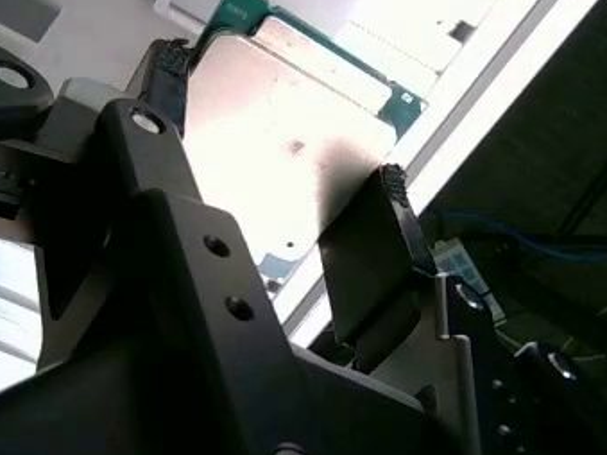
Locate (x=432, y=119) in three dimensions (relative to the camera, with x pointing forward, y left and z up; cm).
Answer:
(34.3, -5.9, 5.0)

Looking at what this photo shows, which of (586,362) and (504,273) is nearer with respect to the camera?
(504,273)

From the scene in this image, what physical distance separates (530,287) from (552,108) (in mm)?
357

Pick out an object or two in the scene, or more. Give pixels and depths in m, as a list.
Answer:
- cpu (299, 145): 0.151 m

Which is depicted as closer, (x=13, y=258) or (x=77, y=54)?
(x=77, y=54)

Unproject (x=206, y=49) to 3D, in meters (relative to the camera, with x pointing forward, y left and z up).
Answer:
(0.138, 0.019, 0.034)

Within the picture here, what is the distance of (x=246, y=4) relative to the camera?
0.452ft

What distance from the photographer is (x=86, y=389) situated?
7.1 cm

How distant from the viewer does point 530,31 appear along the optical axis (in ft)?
1.062

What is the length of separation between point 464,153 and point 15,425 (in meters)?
0.312

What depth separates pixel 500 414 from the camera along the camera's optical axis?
9.8 centimetres

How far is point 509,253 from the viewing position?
141.1 centimetres

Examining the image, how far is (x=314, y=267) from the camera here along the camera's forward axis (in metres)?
0.385

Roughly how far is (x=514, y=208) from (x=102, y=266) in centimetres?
132.7

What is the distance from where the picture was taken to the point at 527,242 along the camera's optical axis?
4.533 feet

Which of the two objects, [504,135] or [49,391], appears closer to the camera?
[49,391]

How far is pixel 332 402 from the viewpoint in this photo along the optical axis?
3.58 inches

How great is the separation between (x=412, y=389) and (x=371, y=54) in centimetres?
23.5
